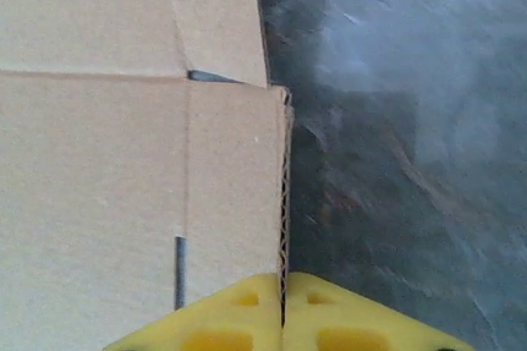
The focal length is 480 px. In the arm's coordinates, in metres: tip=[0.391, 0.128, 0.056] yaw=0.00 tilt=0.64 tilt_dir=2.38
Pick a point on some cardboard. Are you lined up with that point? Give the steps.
Cardboard: at (58, 148)
Spot straight below the gripper: (353, 246)
Gap right in the image ≈ -0.110 m
Gap up in the image ≈ 0.022 m
Image right, in the arm's axes = (cos(yaw), sin(yaw)) = (cos(0.00), sin(0.00)) = (1.000, 0.000)
Image up, in the arm's axes = (-sin(yaw), cos(yaw)) = (0.000, 1.000)
Move = gap right · image right + gap up · image up = -0.110 · (1.000, 0.000) + 0.022 · (0.000, 1.000) = (-0.110, 0.022) m
Target = tip + move = (0.391, 0.128) + (-0.110, 0.022) = (0.281, 0.150) m
Distance to move = √((-0.110)² + 0.022²) = 0.112 m
Lined up (within 0.02 m)? 0.112 ≥ 0.02, so no
